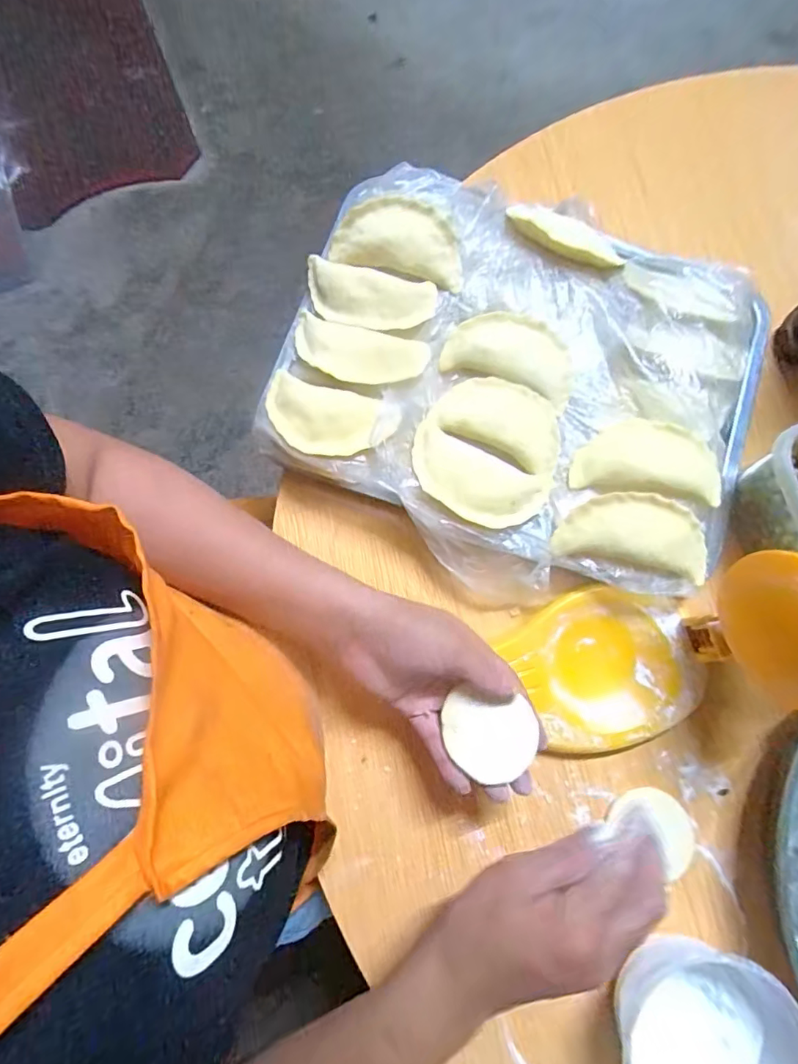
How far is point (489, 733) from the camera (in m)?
0.334
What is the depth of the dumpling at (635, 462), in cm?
39.6
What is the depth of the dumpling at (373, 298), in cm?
42.2
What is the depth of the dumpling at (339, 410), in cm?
39.9
